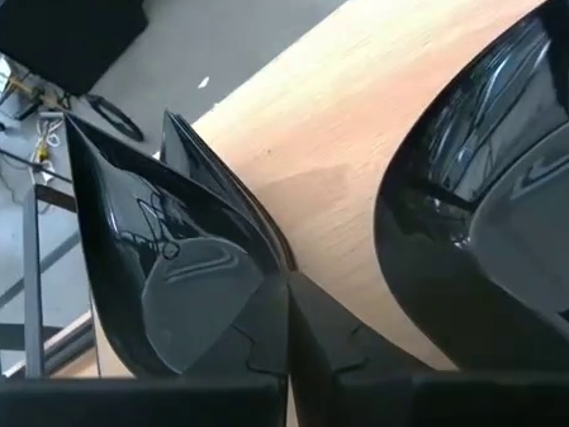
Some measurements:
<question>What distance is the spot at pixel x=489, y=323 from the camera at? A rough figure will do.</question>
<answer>Roughly 4 inches.</answer>
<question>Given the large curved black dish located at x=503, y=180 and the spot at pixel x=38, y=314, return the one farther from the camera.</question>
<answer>The spot at pixel x=38, y=314.</answer>
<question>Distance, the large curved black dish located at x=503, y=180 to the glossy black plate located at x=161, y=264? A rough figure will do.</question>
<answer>~4 inches</answer>
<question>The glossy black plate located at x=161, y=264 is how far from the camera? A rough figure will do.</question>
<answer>Approximately 5 inches.</answer>
